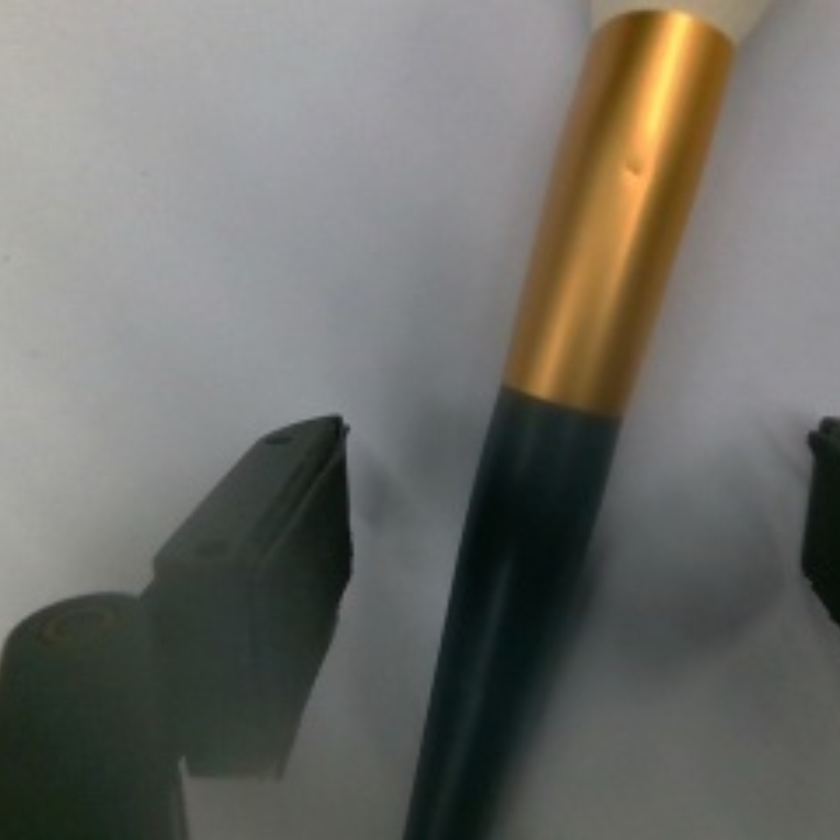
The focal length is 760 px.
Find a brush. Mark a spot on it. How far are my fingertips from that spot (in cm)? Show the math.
Where the fingertips would meet: at (569, 477), depth: about 11.2 cm
Brush: at (593, 348), depth: about 9.5 cm
Forward = object depth - fingertip depth = 9.5 - 11.2 = -1.7 cm
Right of the fingertips: about 0.2 cm
Down from the fingertips: about -1.7 cm
Total distance = sqrt(forward^2 + right^2 + down^2) = sqrt((-1.7)^2 + 0.2^2 + (-1.7)^2) = 2.4 cm
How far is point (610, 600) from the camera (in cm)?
11.4
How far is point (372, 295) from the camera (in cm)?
11.3
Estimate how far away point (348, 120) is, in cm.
11.1
